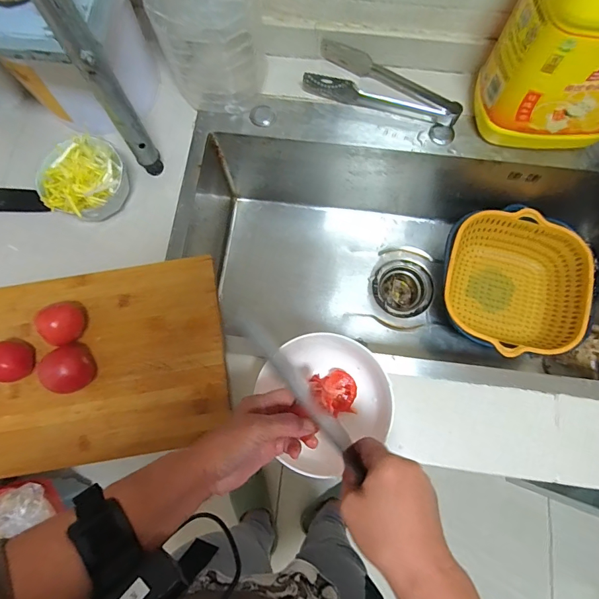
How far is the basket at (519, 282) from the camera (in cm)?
68.0
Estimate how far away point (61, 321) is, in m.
0.46
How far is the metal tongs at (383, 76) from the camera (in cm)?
59.6
